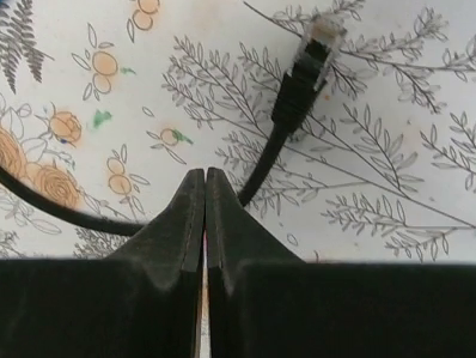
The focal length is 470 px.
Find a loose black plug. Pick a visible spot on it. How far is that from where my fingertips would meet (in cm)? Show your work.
Where the fingertips would meet: at (206, 180), depth ≈ 14.9 cm
Loose black plug: at (306, 66), depth ≈ 15.2 cm
Ahead = object depth - fingertip depth = 15.2 - 14.9 = 0.3 cm
Right of the fingertips ≈ 3.2 cm
Down from the fingertips ≈ -3.6 cm
Total distance = sqrt(ahead^2 + right^2 + down^2) = sqrt(0.3^2 + 3.2^2 + (-3.6)^2) = 4.8 cm
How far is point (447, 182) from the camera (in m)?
0.17
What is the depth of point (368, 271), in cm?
3.4
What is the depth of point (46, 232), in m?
0.27
